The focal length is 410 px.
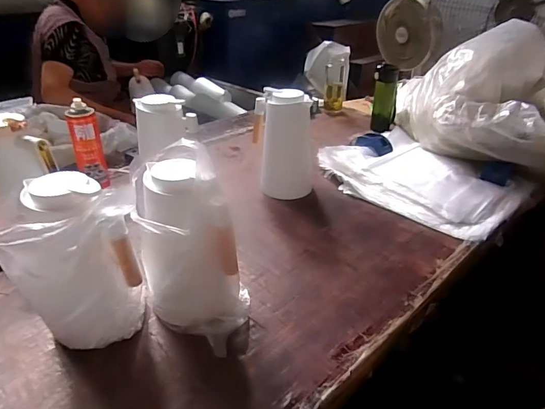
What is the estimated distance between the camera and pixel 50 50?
4.442 feet

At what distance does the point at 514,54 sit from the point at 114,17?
1693 millimetres

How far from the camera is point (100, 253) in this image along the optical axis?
52.6 cm

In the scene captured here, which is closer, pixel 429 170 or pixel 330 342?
pixel 330 342

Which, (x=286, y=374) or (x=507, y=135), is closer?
(x=286, y=374)

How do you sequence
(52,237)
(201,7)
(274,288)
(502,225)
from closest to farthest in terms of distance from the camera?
1. (52,237)
2. (274,288)
3. (502,225)
4. (201,7)

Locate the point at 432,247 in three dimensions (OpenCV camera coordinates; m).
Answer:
(0.326, 0.088, 0.825)

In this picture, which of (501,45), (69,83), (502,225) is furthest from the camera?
(69,83)

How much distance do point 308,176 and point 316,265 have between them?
0.964 feet

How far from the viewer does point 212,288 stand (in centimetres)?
61.1

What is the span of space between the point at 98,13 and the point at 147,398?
1.888 meters

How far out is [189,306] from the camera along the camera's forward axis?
23.99 inches

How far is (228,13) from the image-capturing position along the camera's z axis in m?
2.463

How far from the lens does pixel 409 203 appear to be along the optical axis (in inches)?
37.28

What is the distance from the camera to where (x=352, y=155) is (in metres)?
1.084

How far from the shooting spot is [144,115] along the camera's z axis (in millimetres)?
847

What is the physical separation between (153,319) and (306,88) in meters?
2.032

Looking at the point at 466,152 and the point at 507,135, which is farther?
the point at 466,152

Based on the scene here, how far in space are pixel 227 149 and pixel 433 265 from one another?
0.697 meters

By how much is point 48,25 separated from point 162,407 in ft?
4.374

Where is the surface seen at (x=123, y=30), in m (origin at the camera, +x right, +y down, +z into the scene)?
(-0.717, -0.842, 2.001)

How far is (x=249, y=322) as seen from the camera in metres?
0.651

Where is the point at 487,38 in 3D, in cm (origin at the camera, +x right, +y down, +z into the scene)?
(63.8, -49.2, 121.9)
